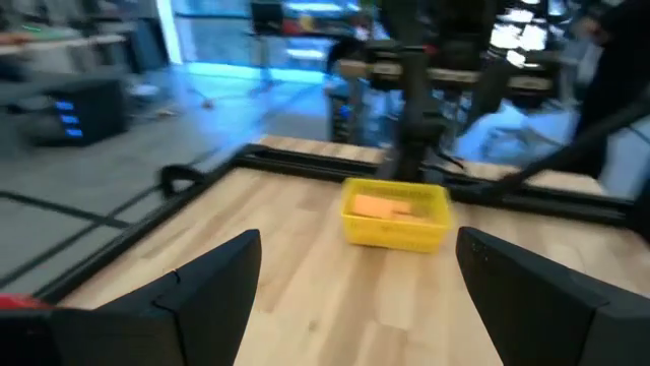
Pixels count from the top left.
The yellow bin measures fifteen centimetres across.
